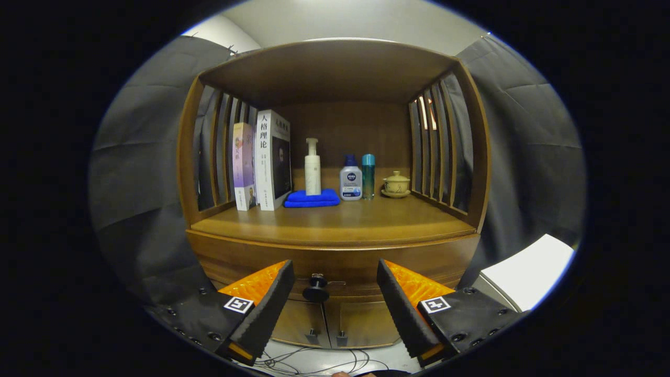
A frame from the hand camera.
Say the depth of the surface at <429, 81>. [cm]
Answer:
about 29.6 centimetres
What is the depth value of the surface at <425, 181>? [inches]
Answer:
about 17.4 inches
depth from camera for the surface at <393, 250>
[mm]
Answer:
about 217 millimetres
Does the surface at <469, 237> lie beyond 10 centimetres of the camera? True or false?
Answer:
true
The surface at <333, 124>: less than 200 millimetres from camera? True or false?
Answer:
false
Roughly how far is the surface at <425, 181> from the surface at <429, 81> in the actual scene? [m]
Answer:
about 0.327 metres
